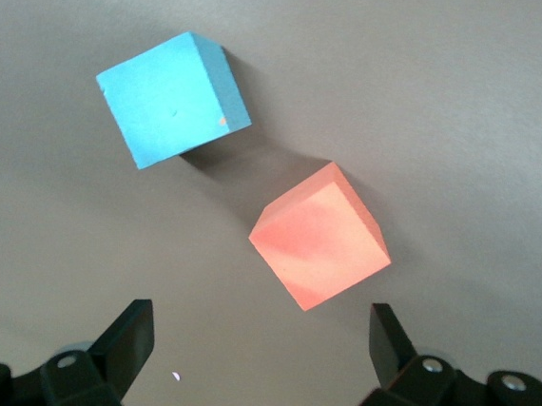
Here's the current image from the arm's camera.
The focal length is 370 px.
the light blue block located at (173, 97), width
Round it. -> roughly 8 centimeters
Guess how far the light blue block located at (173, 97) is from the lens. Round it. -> roughly 20 centimeters
